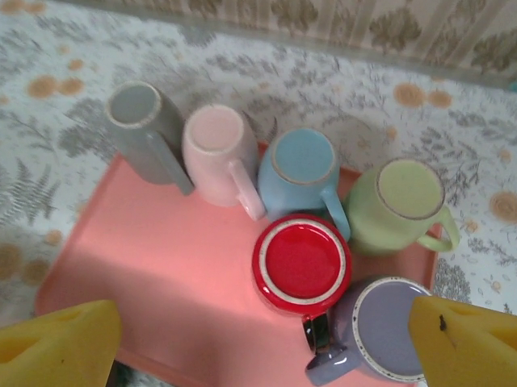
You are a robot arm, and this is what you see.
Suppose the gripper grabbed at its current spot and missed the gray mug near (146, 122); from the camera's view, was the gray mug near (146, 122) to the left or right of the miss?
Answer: left
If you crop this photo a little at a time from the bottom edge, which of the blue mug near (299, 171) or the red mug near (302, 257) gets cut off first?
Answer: the red mug
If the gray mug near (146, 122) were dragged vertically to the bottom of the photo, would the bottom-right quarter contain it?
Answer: no
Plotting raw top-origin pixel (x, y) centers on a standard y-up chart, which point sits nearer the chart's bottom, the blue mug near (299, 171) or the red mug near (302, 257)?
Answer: the blue mug
